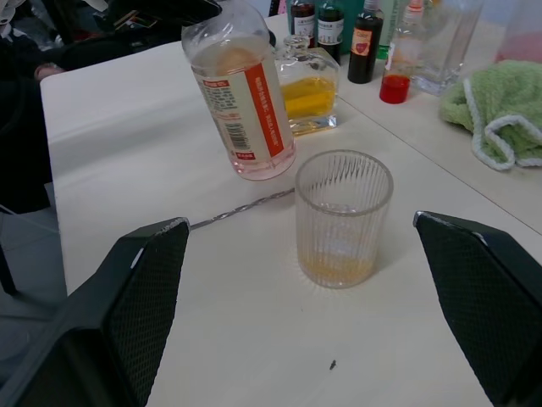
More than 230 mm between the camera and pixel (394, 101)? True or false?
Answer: True.
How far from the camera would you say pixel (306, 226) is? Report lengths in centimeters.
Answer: About 24.2 cm.
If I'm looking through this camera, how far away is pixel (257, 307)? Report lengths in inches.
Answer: About 10.6 in.
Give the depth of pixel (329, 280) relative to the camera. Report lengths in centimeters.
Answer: About 27.6 cm.
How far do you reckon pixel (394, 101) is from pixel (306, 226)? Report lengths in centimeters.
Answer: About 30.8 cm.
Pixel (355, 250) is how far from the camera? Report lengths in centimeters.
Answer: About 24.2 cm.
